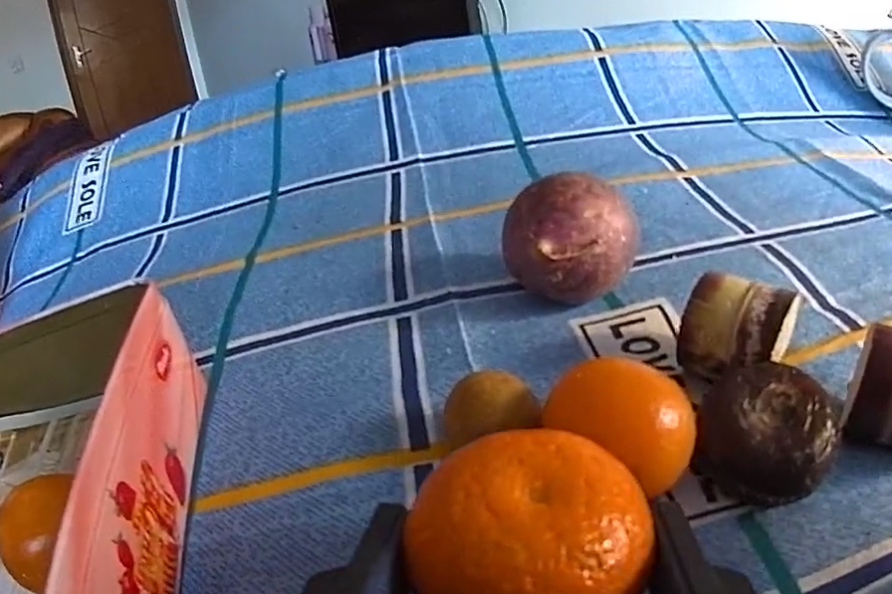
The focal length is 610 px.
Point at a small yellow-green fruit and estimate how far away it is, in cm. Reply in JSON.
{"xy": [488, 403], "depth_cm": 15.6}
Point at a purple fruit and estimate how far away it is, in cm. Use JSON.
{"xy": [565, 249], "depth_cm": 19.9}
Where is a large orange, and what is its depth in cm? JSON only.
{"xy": [532, 540], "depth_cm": 9.5}
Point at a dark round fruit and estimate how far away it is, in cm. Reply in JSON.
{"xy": [763, 446], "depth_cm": 14.0}
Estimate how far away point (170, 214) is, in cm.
33.6
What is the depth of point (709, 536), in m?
0.142
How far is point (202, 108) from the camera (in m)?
0.373
